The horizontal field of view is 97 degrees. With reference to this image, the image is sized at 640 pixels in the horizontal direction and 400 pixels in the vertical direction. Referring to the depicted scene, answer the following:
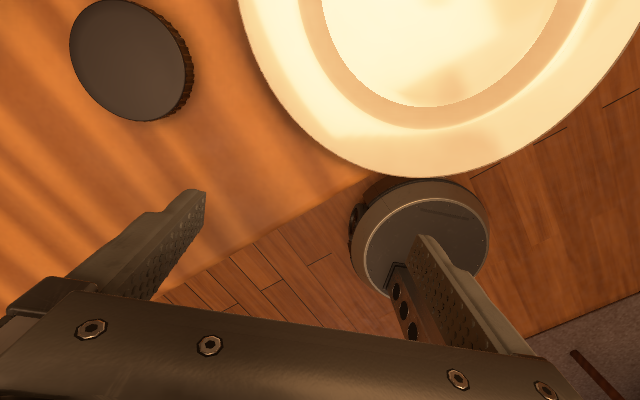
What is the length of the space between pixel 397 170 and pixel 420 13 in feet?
0.346

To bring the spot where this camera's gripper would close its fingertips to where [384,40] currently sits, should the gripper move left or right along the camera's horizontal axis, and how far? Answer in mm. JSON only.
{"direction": "right", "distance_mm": 48}

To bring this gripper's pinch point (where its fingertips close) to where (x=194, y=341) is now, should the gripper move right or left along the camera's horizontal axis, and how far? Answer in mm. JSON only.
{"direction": "left", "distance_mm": 19}

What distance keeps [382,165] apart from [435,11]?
106mm

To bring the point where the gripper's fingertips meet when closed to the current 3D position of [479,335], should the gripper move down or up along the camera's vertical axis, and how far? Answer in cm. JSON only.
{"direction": "down", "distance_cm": 3.0}

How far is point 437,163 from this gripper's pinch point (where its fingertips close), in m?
0.123

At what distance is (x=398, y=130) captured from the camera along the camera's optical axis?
0.688ft

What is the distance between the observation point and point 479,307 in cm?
10.5

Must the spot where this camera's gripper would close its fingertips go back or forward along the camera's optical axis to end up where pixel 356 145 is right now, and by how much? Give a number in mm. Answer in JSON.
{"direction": "forward", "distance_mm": 59}

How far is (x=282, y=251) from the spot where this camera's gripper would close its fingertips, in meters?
1.243

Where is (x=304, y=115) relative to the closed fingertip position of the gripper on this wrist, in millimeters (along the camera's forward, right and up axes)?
(49, -7, 75)

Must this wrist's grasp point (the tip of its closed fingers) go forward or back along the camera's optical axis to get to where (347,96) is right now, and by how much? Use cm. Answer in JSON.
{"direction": "forward", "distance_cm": 4.8}

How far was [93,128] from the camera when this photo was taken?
0.216m

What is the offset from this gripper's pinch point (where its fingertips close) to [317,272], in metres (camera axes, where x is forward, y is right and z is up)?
(1.265, -0.008, -0.343)

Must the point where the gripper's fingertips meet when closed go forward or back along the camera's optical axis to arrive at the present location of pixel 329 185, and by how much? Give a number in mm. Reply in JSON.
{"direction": "forward", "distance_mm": 89}

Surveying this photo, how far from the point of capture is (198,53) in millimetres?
198

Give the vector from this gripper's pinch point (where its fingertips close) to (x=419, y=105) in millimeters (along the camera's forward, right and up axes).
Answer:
(61, 78, 86)

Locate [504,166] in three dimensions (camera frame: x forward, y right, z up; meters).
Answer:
(1.226, 0.791, 0.144)

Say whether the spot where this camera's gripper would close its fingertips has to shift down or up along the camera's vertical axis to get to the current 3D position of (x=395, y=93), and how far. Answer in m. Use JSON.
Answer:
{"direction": "up", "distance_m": 0.093}

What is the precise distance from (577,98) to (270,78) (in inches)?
8.49
